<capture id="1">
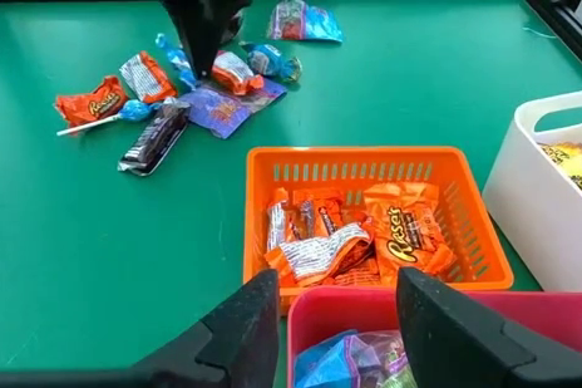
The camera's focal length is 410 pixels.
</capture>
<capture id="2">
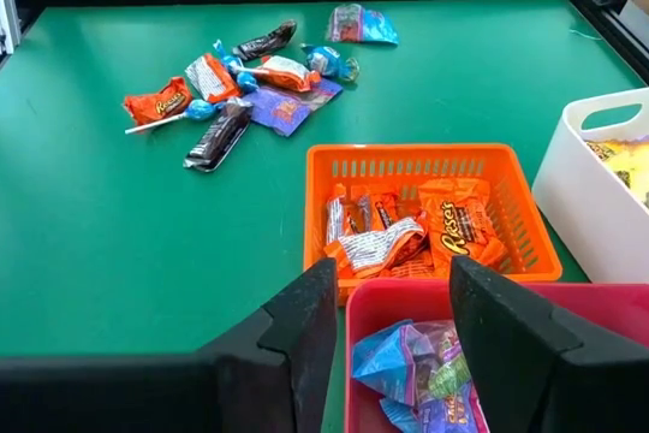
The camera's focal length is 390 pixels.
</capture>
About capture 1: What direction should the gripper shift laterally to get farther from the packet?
Left
